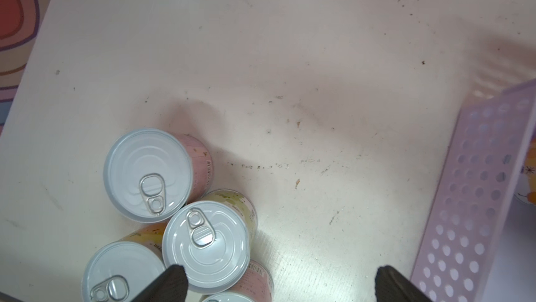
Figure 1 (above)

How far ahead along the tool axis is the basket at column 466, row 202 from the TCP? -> approximately 0.10 metres
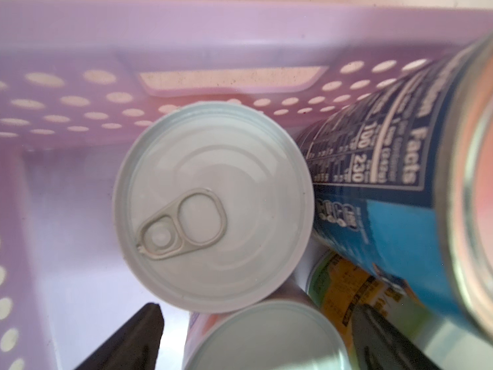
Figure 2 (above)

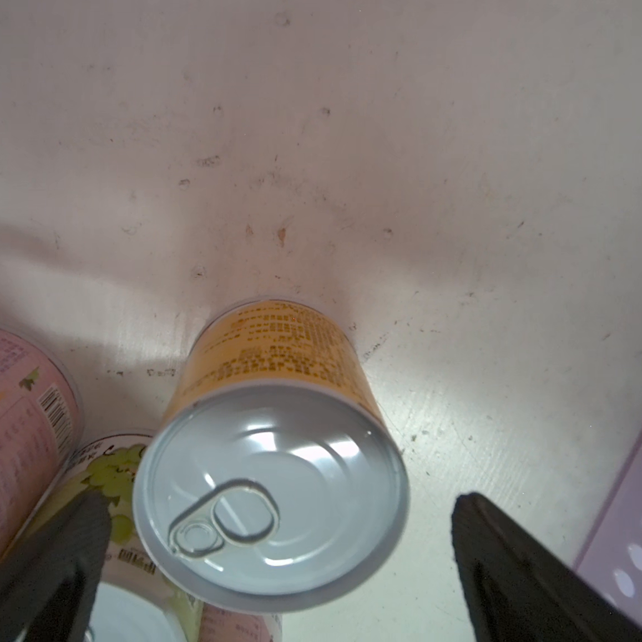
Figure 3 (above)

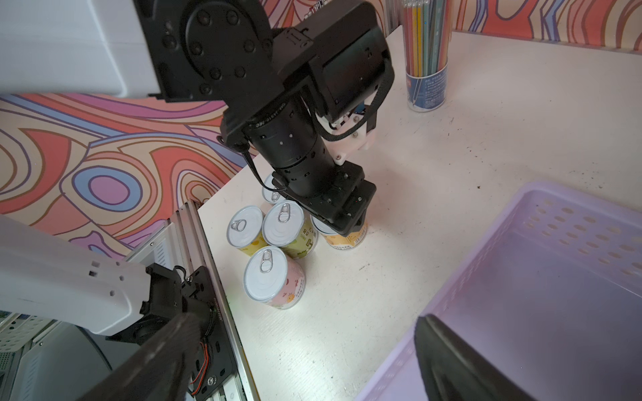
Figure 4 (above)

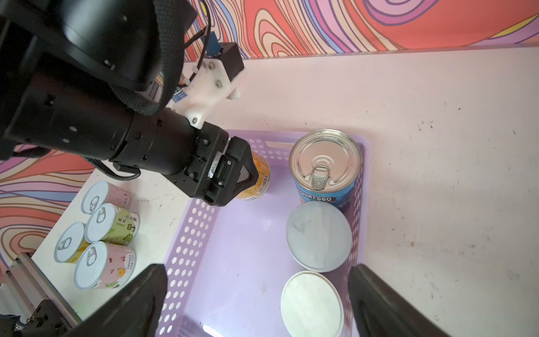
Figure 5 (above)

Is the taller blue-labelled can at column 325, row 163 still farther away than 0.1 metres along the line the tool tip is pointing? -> yes
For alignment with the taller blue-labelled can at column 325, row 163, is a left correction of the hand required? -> no
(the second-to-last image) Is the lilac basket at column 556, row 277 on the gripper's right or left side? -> right
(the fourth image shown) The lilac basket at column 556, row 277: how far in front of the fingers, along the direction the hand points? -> approximately 0.13 metres
